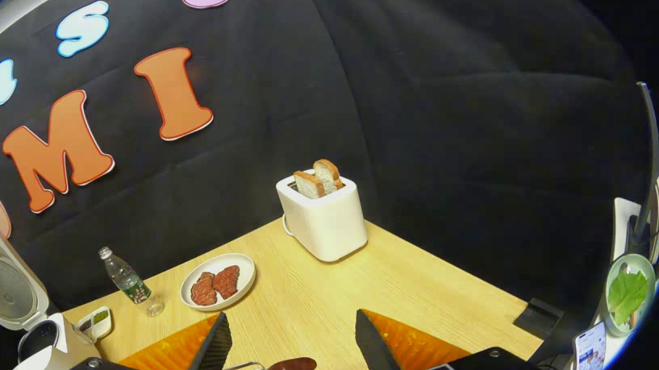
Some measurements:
Seen from the camera, the point at (143, 268) lies at a depth of 61.6 cm.
Looking at the point at (270, 280) and the point at (279, 133), the camera sits closer to the point at (270, 280).
From the lens, the point at (154, 136) is about 57.4 cm away.
Seen from the camera, the point at (408, 234) lies at a depth of 86.2 cm.
